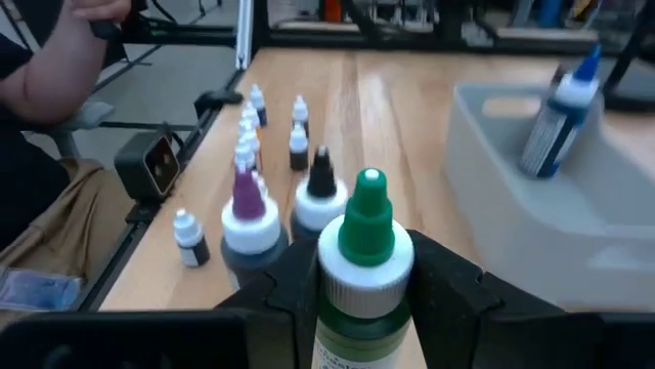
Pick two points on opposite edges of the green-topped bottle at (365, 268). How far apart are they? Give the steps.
Physical size ≈ 2.3 cm
Edges: (322, 268), (410, 270)
Size in pixels = √((410 − 322)² + (270 − 268)²) = 88 px
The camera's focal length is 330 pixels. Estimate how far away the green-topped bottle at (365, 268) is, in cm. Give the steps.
Distance = focal length × physical size ÷ size in pixels = 330 × 2.3 ÷ 88 = 8.6 cm
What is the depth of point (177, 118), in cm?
206.2
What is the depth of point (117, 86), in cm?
240.4
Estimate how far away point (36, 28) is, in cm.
200.1
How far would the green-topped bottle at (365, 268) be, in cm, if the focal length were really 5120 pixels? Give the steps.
Distance = focal length × physical size ÷ size in pixels = 5120 × 2.3 ÷ 88 = 133.8 cm
